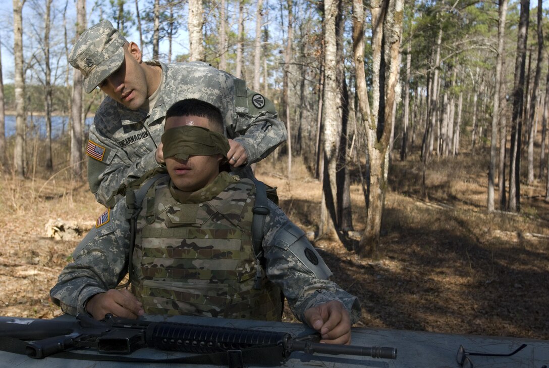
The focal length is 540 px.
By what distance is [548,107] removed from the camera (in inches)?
1042

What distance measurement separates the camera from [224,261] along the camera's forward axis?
2.00 metres

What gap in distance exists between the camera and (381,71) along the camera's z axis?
349 inches

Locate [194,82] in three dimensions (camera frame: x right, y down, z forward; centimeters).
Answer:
(-39, -48, 258)

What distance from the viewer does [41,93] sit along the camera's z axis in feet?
163

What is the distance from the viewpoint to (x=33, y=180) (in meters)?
8.51

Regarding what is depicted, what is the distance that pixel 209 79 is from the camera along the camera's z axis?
2.57 meters

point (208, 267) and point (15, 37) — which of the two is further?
point (15, 37)

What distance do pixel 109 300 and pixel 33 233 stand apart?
6.96 metres

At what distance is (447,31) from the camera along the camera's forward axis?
22.7m

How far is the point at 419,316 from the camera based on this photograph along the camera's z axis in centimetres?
630

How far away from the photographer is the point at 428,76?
21609mm

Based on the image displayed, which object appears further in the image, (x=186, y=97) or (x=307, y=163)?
(x=307, y=163)

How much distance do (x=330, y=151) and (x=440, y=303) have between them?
392 cm

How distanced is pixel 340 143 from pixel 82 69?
361 inches

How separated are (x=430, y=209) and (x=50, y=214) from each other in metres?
9.86

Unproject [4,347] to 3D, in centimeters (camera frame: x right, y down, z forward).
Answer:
(-81, 49, 162)

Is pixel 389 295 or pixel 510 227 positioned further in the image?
pixel 510 227

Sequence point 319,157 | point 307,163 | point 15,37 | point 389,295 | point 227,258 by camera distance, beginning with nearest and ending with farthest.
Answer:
point 227,258
point 389,295
point 15,37
point 319,157
point 307,163

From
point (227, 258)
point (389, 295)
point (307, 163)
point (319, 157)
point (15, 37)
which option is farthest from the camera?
point (307, 163)

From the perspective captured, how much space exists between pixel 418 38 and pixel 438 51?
2271 mm

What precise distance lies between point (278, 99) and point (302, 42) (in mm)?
25103

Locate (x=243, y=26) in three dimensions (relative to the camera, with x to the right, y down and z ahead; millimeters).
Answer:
(-1191, -6134, 21016)
